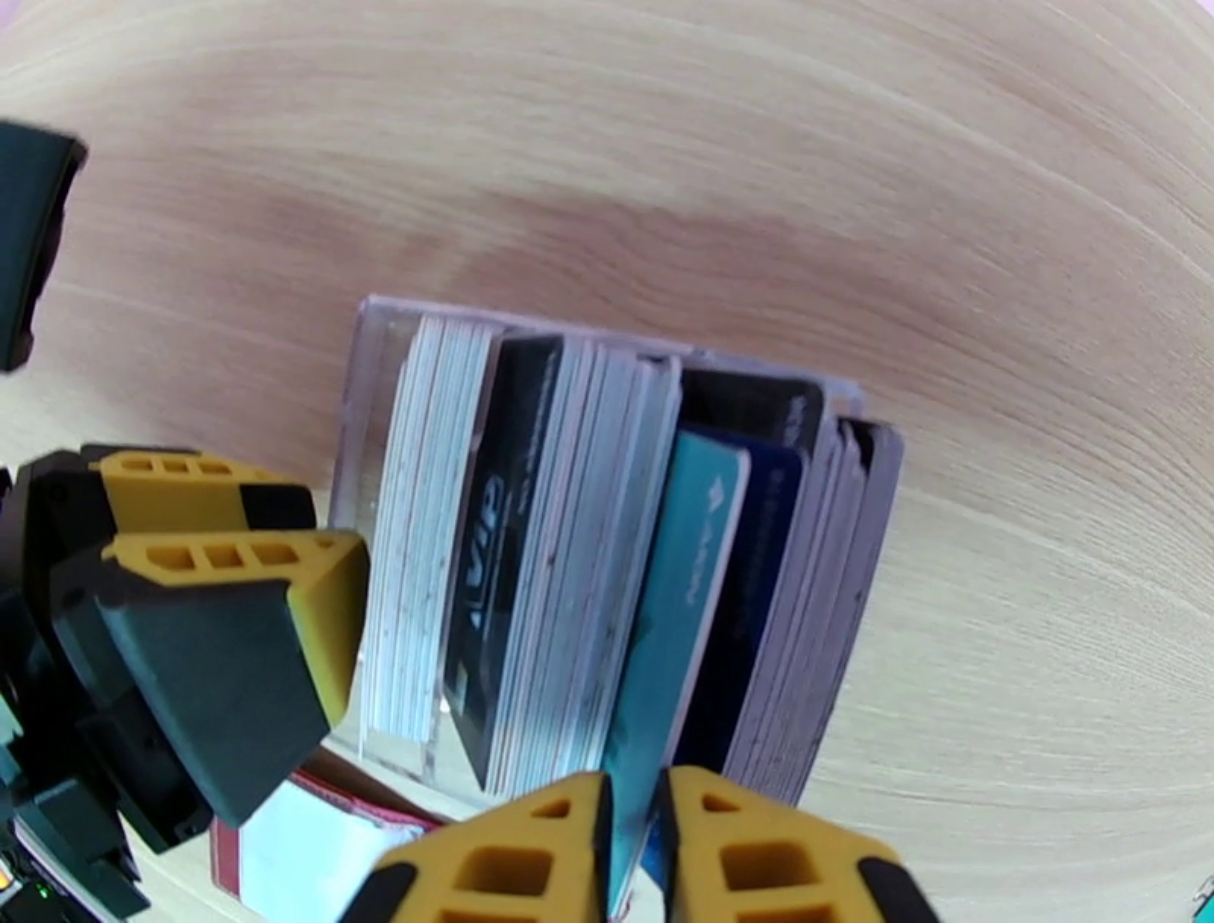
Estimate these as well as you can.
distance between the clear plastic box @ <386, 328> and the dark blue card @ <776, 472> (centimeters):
12.4
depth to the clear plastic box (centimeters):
16.8
